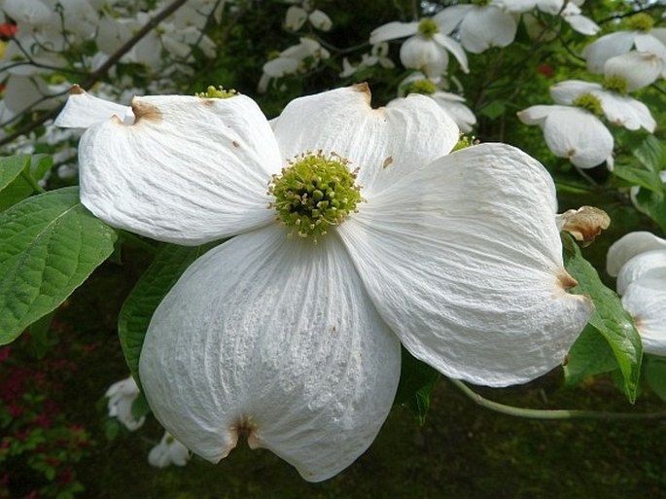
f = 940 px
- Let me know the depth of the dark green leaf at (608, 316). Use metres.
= 0.157
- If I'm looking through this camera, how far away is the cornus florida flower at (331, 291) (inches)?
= 5.8
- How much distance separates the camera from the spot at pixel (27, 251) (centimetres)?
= 14.5
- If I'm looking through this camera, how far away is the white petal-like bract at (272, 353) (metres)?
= 0.140
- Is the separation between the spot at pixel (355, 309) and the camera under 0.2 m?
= Yes
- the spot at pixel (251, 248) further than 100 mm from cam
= Yes
